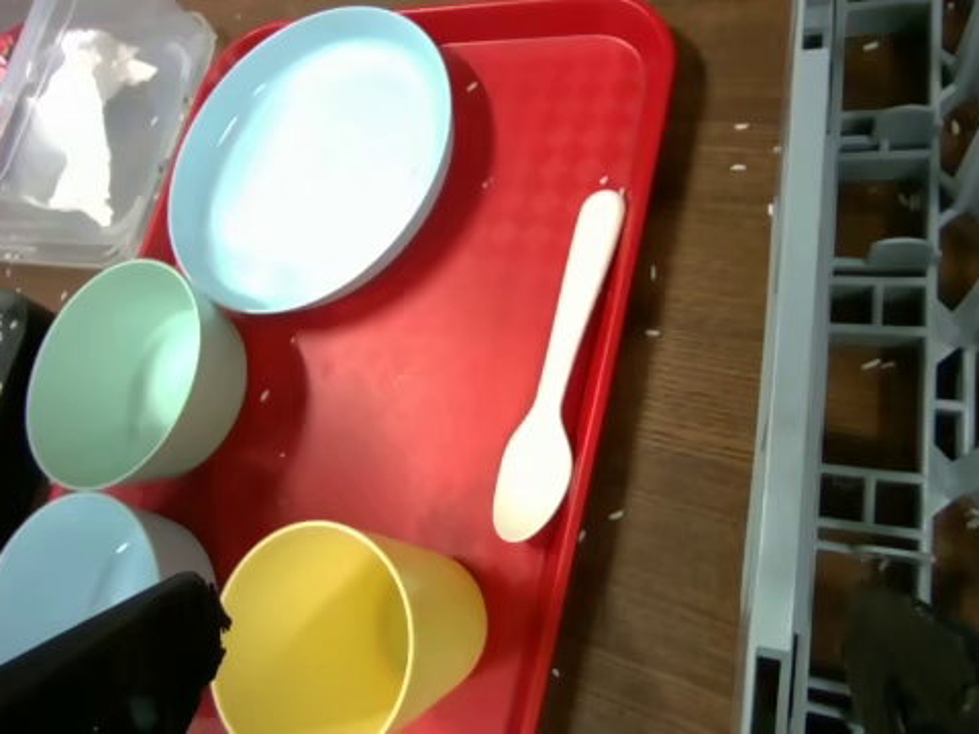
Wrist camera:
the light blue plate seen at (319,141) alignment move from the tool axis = Left: 122mm, up: 31mm.
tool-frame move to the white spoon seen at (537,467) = Right: 3mm, down: 80mm, forward: 157mm.
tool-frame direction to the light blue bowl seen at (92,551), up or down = Down.
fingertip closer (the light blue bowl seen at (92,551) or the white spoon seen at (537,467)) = The white spoon.
